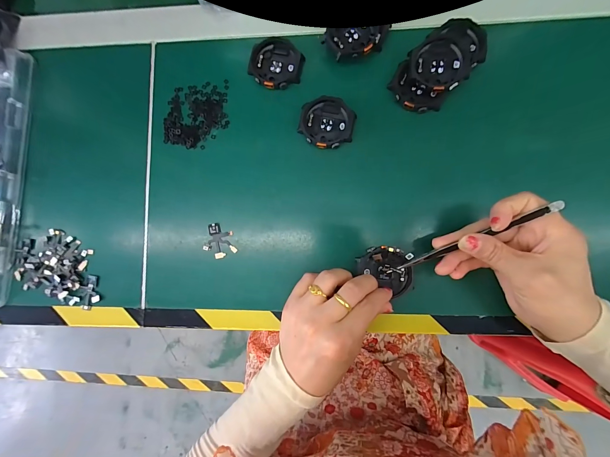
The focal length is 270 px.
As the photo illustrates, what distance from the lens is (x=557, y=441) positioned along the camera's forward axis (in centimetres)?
17.5

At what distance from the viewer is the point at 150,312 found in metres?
0.27

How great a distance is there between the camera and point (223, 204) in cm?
27.7

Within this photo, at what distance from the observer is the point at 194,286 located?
0.893ft

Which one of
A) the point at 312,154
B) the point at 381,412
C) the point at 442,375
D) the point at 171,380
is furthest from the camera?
the point at 171,380

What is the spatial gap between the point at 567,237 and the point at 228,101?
1.032 feet

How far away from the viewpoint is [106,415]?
1118mm

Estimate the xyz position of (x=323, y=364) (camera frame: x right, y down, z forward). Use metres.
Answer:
(0.014, 0.105, 0.206)

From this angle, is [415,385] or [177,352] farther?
[177,352]

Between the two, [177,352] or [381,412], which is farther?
[177,352]

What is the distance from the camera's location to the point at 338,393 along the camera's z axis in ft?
1.16

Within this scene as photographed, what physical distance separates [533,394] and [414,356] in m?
0.94

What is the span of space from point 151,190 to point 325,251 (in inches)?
7.64

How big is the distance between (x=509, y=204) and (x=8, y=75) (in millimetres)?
510

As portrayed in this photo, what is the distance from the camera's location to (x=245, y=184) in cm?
27.8

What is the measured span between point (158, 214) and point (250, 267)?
0.376ft

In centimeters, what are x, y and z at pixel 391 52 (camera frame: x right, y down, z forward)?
(8.7, -17.7, 27.1)

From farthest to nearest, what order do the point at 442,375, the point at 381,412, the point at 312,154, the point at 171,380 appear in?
the point at 171,380 → the point at 442,375 → the point at 381,412 → the point at 312,154

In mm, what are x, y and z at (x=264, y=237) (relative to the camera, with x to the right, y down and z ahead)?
(-41, 9, 270)

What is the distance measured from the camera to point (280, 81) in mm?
273

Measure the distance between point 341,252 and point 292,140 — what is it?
125mm

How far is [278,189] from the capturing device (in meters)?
0.27

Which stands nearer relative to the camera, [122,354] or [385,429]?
[385,429]
